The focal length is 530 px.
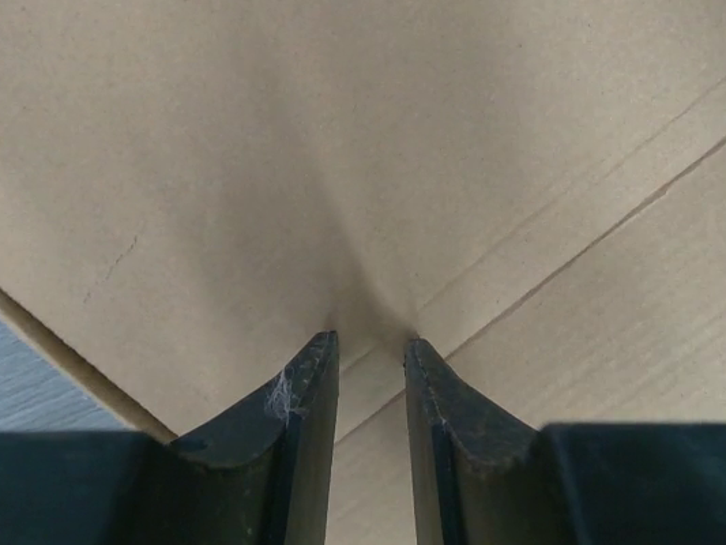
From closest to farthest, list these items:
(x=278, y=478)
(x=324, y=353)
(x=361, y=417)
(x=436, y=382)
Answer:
(x=278, y=478) < (x=436, y=382) < (x=324, y=353) < (x=361, y=417)

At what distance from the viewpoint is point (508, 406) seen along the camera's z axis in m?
0.151

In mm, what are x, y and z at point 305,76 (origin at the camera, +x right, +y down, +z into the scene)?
(-14, -47, 128)

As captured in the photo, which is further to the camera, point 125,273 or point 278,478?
point 125,273

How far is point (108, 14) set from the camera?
4.83 inches

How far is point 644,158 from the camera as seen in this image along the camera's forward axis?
0.131 meters

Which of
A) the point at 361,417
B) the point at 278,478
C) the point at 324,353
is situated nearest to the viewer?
the point at 278,478

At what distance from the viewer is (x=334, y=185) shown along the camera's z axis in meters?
0.136

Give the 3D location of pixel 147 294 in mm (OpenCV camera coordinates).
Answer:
(-58, 6, 144)

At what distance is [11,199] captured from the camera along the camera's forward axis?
0.136m

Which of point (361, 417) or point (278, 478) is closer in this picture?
point (278, 478)

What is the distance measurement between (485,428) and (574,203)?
7.6 centimetres

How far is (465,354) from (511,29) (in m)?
0.083

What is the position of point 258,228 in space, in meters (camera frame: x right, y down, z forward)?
(-0.027, -0.011, 0.139)

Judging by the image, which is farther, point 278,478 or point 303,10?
point 303,10

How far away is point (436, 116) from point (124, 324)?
3.92 inches

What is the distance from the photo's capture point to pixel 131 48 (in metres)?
0.125

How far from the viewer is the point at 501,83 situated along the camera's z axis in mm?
127

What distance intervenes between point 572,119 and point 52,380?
0.513 ft

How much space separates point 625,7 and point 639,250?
0.193ft

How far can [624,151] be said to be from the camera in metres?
0.130

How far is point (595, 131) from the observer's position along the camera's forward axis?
0.424 ft

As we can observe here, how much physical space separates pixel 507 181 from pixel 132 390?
118 mm
